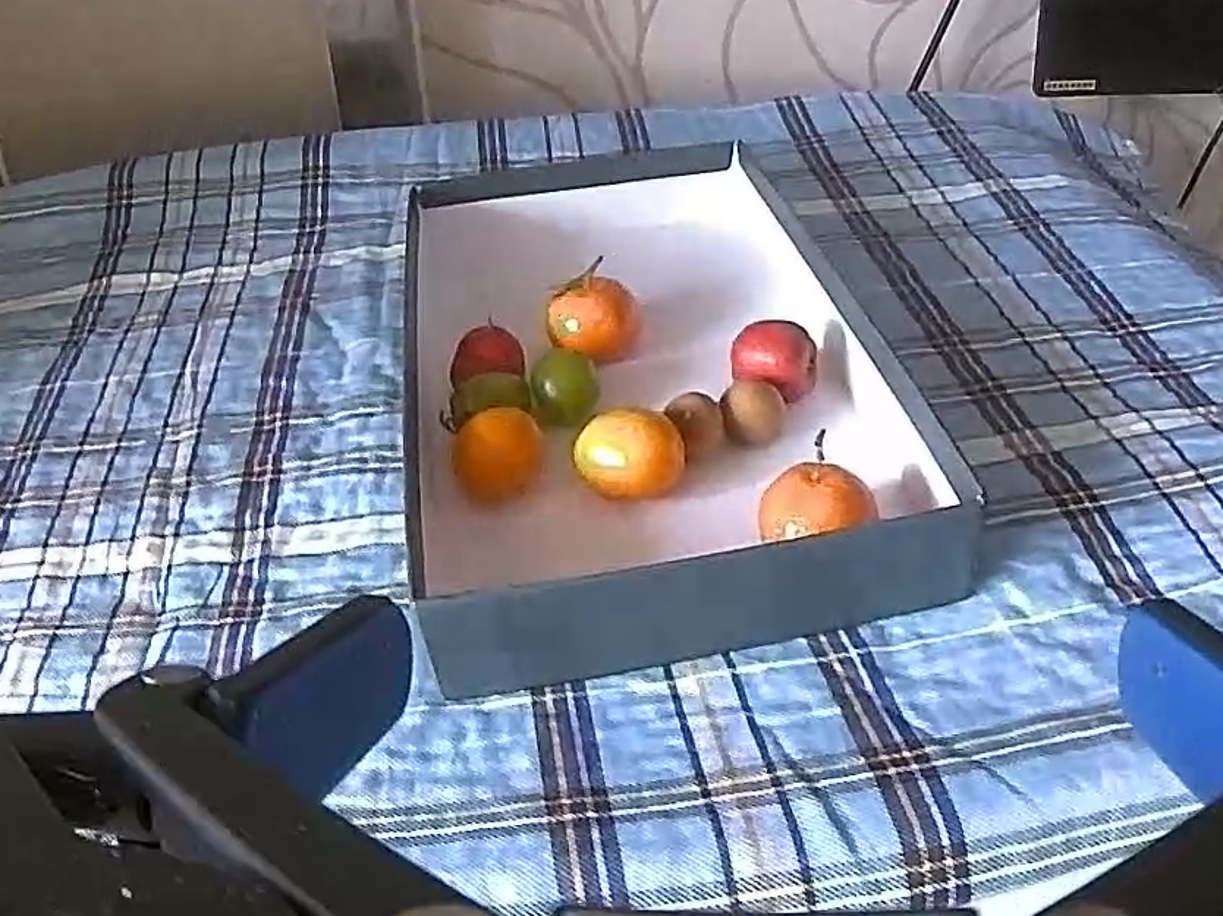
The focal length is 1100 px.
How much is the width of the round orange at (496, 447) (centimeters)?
roughly 3.2 centimetres

